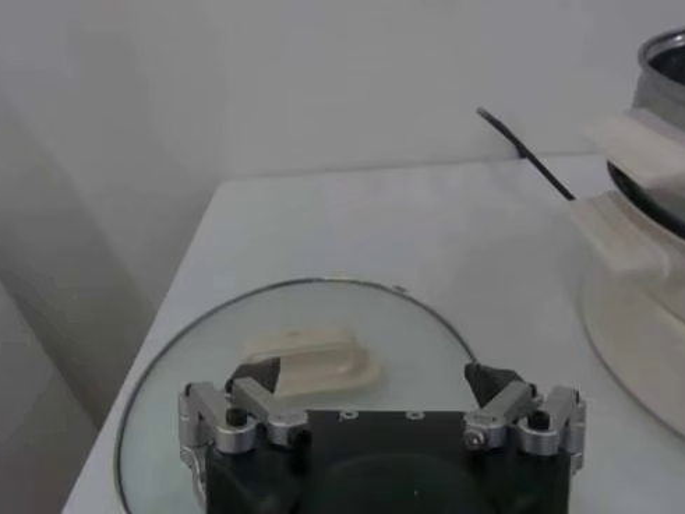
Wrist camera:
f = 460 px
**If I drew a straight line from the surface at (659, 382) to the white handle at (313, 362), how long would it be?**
9.5 in

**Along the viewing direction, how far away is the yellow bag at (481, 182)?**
yellow bag not visible

